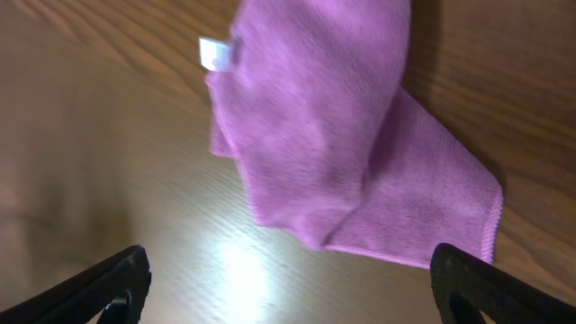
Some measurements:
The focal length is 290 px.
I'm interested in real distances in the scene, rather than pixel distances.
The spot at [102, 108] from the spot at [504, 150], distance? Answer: 32.9cm.
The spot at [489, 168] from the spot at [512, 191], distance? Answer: 1.9cm.
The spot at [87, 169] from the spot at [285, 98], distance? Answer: 21.1cm.
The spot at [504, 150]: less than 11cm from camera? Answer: No.
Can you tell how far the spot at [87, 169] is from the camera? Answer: 28.1cm.
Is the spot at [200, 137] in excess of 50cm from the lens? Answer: No.
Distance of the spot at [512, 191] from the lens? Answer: 18.0cm.
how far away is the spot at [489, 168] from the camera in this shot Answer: 18.4cm.
